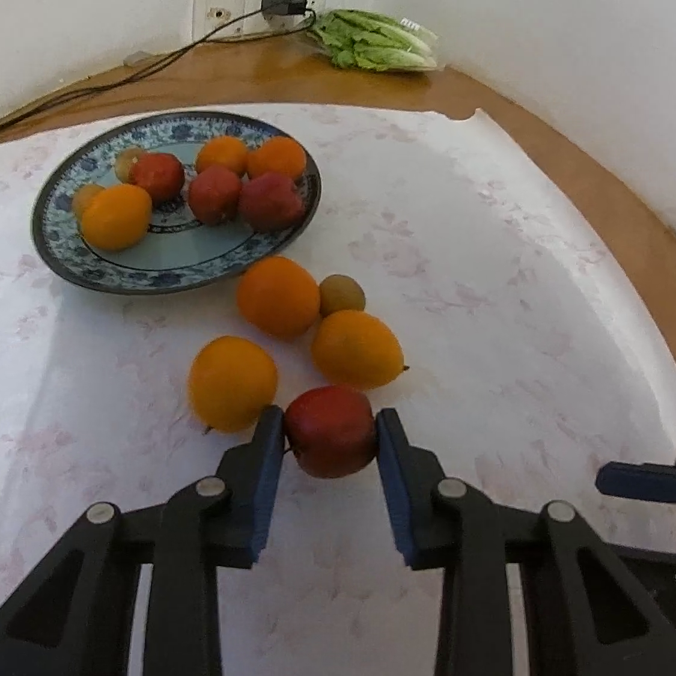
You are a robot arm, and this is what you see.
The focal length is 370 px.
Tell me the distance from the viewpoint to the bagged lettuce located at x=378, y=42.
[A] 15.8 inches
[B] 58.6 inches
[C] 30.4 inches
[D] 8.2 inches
[A] 15.8 inches
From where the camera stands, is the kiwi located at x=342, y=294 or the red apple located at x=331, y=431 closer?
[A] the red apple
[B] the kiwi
[A] the red apple
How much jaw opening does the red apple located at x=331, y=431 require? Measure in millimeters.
28 millimeters
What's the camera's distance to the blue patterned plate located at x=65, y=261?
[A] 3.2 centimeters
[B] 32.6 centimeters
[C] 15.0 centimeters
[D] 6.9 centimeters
[C] 15.0 centimeters
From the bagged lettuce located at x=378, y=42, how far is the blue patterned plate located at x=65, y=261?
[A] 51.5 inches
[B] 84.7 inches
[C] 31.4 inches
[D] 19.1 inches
[D] 19.1 inches
